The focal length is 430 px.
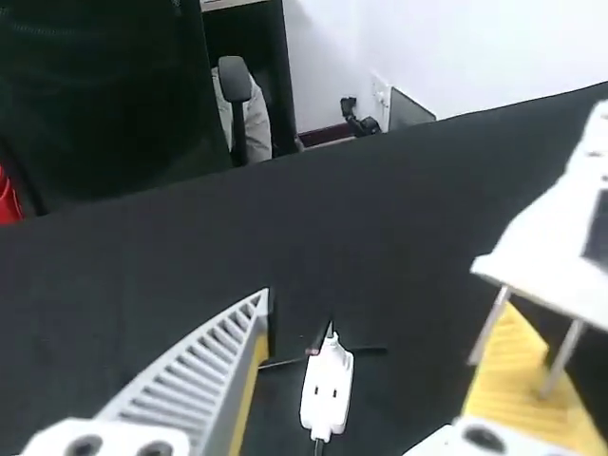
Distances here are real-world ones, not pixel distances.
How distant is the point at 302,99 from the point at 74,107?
4.233 feet

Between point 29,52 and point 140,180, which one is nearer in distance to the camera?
point 29,52

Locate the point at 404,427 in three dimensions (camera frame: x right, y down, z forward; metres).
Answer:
(0.070, 0.130, 0.276)

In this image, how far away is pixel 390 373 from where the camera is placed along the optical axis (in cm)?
30.5

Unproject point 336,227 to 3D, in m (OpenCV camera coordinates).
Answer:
(0.043, 0.005, 0.431)

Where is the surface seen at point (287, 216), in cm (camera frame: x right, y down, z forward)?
(-0.6, -0.7, 45.1)

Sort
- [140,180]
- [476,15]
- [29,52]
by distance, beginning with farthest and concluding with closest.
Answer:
[476,15], [140,180], [29,52]

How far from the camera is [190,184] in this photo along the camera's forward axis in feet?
1.682

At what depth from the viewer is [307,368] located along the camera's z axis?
0.312 metres

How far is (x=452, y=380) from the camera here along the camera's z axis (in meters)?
0.297

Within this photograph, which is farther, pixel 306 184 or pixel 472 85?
pixel 472 85

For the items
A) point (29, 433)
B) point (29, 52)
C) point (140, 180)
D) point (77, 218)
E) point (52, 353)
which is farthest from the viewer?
point (140, 180)

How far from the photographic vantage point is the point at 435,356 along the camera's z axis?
1.024 feet

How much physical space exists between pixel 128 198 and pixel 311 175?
0.699ft

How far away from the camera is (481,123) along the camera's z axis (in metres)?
0.564

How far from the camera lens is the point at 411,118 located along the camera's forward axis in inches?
59.15

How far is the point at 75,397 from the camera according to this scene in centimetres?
31.0

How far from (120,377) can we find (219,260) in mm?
131

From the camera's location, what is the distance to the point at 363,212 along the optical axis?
44.6 cm

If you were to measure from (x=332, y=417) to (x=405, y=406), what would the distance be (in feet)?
0.175

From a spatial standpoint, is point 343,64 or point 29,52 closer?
point 29,52

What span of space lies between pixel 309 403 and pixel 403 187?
27.5 centimetres

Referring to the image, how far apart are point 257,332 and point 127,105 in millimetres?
698
